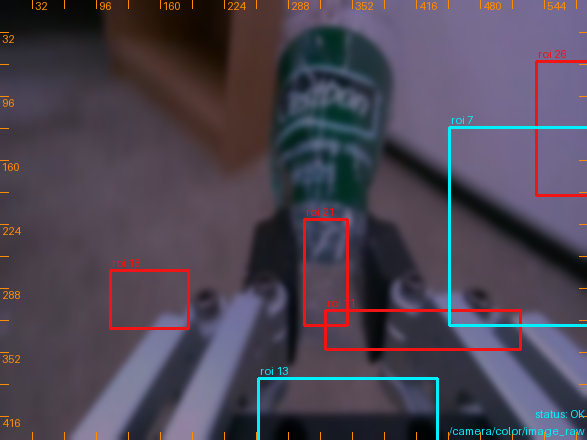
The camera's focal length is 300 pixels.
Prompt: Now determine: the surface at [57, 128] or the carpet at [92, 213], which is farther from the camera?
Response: the surface at [57, 128]

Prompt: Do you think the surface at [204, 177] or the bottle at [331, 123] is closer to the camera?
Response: the bottle at [331, 123]

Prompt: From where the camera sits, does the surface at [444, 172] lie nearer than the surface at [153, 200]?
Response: no

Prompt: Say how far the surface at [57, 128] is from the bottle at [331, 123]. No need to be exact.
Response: ~0.65 metres

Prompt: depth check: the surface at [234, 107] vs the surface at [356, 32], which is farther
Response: the surface at [234, 107]

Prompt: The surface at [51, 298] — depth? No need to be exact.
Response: ~0.36 metres

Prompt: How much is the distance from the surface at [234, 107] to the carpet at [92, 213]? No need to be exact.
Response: ~0.27 metres

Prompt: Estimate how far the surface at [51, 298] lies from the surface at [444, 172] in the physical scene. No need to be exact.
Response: ~0.78 metres

